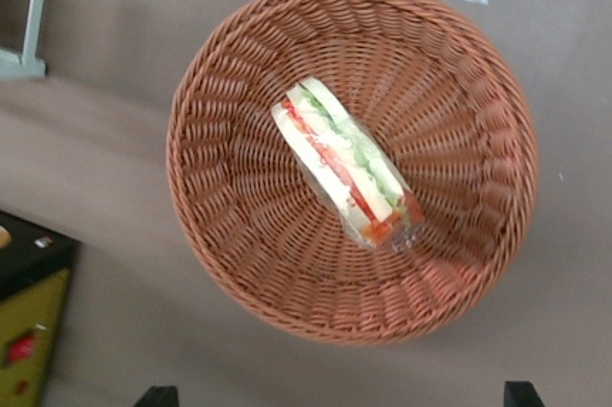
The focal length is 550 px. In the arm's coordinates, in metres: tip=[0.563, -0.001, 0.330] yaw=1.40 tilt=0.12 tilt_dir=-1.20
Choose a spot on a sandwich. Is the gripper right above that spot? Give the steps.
Sandwich: at (376, 206)
Going straight down, the gripper lands at: (391, 196)
Offset right in the image: about -0.009 m
Offset up in the image: about -0.006 m
Image right, in the arm's axes = (cos(yaw), sin(yaw)) = (cos(1.40), sin(1.40)) = (0.170, 0.985)
Image up, in the arm's axes = (-sin(yaw), cos(yaw)) = (-0.985, 0.170)
Move = offset right * image right + offset up * image up = -0.009 * (0.170, 0.985) + (-0.006) * (-0.985, 0.170) = (0.004, -0.010) m
Target = tip + move = (0.563, -0.001) + (0.004, -0.010) = (0.567, -0.011) m
Length of the move = sqrt(0.004^2 + (-0.010)^2) = 0.011 m
Lined up (within 0.02 m)? 0.011 < 0.02, so yes
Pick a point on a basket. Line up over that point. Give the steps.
Basket: at (405, 61)
Going straight down, the gripper lands at: (391, 196)
Offset right in the image: about 0.004 m
Offset up in the image: about 0.089 m
Image right, in the arm's axes = (cos(yaw), sin(yaw)) = (cos(1.40), sin(1.40)) = (0.170, 0.985)
Image up, in the arm's axes = (-sin(yaw), cos(yaw)) = (-0.985, 0.170)
Move = offset right * image right + offset up * image up = 0.004 * (0.170, 0.985) + 0.089 * (-0.985, 0.170) = (-0.087, 0.019) m
Target = tip + move = (0.563, -0.001) + (-0.087, 0.019) = (0.476, 0.018) m
Length of the move = sqrt((-0.087)^2 + 0.019^2) = 0.089 m
Lined up already (within 0.02 m)? 0.089 >= 0.02, so no
